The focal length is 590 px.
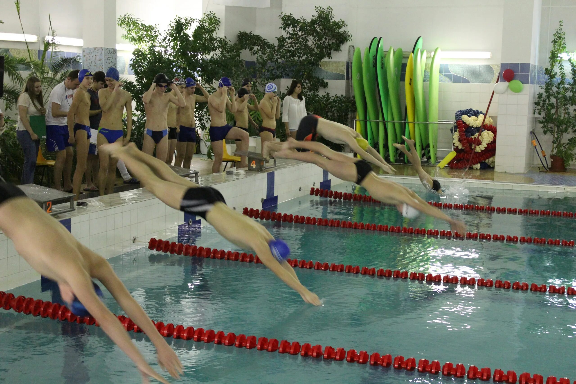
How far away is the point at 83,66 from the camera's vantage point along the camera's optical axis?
1095cm

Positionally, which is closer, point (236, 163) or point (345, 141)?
point (345, 141)

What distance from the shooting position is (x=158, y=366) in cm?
367

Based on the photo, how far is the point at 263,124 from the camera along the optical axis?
9.74 m

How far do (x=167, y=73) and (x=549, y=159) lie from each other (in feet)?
28.5

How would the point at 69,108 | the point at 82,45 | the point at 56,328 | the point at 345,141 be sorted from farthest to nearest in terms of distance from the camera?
the point at 82,45 > the point at 69,108 > the point at 345,141 > the point at 56,328

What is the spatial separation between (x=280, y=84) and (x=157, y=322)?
10.9m

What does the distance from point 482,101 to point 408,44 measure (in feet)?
7.25

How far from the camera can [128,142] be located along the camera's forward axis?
4309 mm

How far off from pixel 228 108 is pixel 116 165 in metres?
2.26

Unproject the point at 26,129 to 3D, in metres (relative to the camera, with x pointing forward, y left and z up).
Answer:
(6.83, 3.04, 0.73)

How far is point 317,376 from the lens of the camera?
356cm

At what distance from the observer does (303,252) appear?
646cm

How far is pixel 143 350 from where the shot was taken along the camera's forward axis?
383cm

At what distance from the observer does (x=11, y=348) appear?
12.4ft

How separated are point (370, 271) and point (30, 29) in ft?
32.5

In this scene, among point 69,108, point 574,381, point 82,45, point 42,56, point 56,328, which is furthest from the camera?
point 82,45

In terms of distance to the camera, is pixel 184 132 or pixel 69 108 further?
pixel 184 132

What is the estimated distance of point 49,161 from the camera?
8047 millimetres

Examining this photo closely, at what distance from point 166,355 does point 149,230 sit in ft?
13.3

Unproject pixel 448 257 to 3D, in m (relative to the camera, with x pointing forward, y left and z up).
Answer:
(6.41, -1.75, -0.72)

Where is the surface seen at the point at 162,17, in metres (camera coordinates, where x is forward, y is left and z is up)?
(15.05, 3.22, 4.48)

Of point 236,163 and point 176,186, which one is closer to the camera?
point 176,186
